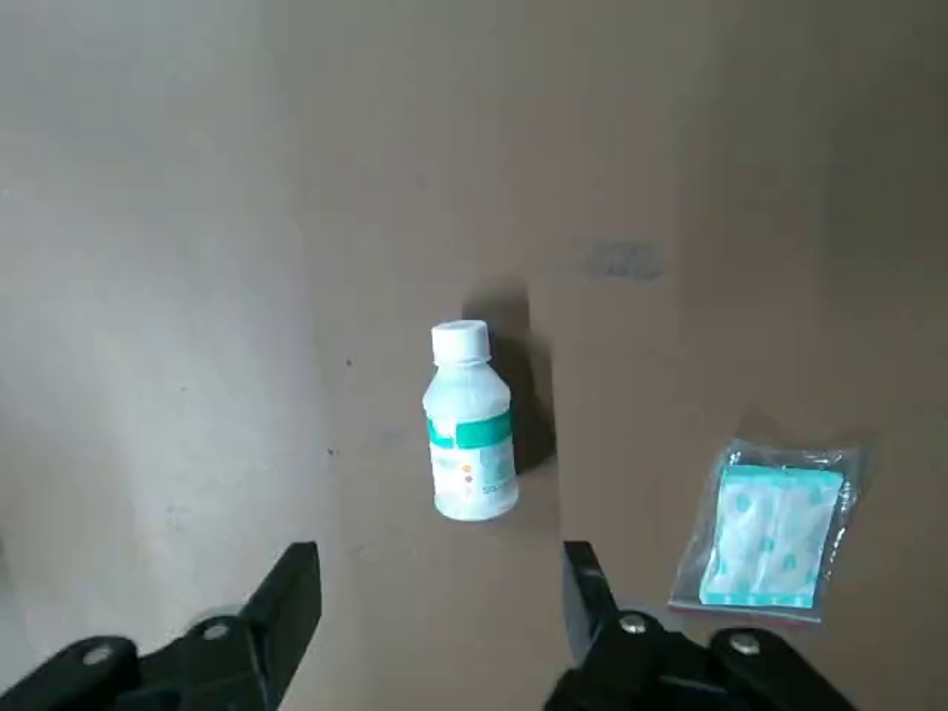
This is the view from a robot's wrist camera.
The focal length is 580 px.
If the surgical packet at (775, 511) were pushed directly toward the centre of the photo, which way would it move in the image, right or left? left
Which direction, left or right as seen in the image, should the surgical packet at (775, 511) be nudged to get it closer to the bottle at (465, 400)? left
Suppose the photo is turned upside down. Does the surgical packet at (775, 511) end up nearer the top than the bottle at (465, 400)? yes
